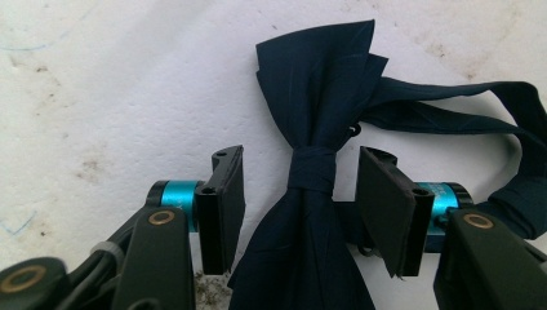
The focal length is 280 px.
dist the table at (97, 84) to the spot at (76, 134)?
approximately 2.5 cm
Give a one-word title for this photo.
Neckwear
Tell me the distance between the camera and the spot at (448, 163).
approximately 11.9 cm
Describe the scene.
A dark navy bow tie with a strap lies on a white, slightly stained surface. Two black gripper jaws with shiny blue parts are positioned on either side of its central knot.
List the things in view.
Bow tie, gripper jaws, white surface
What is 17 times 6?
17 times 6 is 102.
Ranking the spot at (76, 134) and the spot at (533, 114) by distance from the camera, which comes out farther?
the spot at (76, 134)
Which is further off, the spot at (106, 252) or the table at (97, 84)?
the table at (97, 84)
